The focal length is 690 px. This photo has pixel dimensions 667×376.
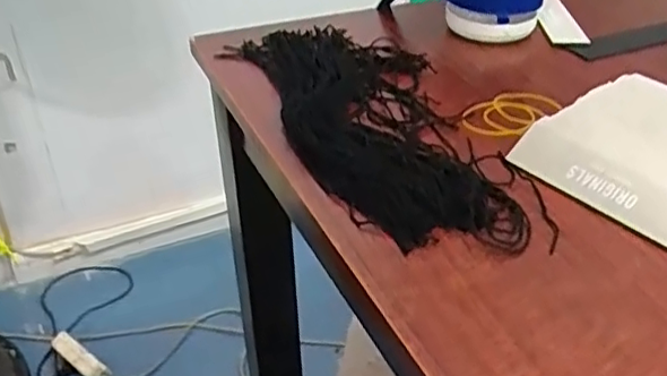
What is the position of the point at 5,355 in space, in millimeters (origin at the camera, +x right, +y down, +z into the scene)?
(-571, 290, 1198)

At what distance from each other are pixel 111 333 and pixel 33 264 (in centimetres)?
24.5

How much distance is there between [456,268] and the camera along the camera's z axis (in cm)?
35.3

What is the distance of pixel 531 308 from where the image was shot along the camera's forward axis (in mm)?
326

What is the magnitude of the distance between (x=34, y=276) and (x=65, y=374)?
0.967 feet

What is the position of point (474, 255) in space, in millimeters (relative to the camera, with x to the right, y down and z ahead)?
(73, 35, 359)

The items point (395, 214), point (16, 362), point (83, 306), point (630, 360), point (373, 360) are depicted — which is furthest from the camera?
point (83, 306)

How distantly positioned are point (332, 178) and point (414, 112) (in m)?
0.109

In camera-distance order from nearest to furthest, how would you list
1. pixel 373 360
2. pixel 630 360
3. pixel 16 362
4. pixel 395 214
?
pixel 630 360, pixel 395 214, pixel 373 360, pixel 16 362

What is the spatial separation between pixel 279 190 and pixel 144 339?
0.836m

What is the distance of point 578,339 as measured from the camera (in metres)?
0.311

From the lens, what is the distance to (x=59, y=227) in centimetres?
137.4

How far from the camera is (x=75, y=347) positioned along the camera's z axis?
47.19 inches

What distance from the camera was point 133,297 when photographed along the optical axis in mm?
1428

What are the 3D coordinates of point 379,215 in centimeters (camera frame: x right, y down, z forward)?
(2.5, 1.5, 38.1)

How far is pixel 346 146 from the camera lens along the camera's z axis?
1.360ft

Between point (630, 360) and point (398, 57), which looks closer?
point (630, 360)

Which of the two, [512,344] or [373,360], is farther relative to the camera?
[373,360]

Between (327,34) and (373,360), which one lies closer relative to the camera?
(327,34)

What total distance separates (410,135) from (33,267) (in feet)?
3.851

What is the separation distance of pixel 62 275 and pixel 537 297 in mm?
1275

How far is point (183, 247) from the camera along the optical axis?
1.483 m

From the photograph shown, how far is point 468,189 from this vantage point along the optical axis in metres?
0.392
